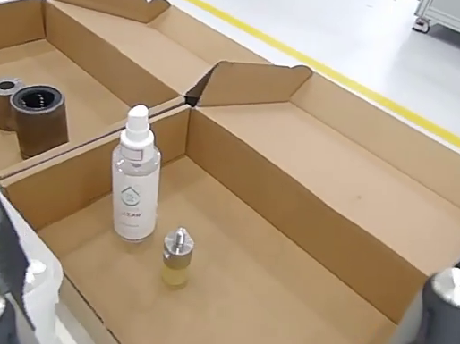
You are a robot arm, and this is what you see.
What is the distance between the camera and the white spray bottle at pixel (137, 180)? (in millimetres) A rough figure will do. about 353 mm
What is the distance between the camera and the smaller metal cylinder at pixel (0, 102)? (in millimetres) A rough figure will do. about 461 mm
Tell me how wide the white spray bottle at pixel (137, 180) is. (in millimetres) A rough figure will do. about 38 mm
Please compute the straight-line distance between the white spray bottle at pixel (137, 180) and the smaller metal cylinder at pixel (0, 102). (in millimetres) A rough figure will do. about 222 mm
